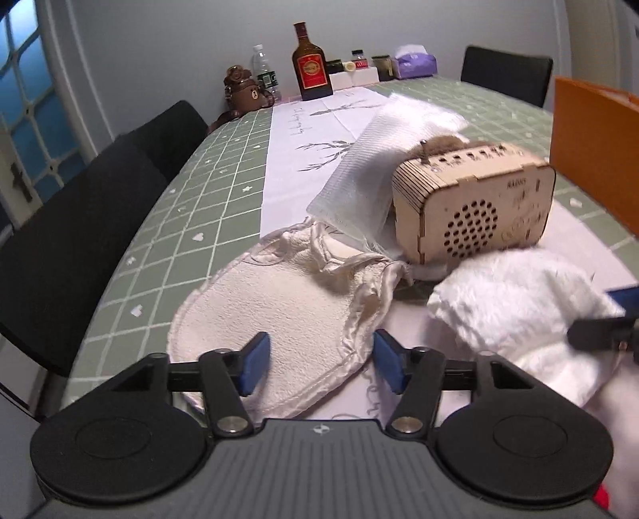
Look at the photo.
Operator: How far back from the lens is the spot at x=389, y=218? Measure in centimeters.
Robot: 21.1
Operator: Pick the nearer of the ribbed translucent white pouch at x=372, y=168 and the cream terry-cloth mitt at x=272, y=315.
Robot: cream terry-cloth mitt
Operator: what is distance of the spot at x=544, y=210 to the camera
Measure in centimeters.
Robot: 16.9
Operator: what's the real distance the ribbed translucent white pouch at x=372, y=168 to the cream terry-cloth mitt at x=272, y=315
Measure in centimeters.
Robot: 12.9
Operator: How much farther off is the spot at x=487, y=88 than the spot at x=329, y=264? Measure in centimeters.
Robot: 49.2
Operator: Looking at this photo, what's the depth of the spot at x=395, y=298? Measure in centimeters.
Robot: 19.0
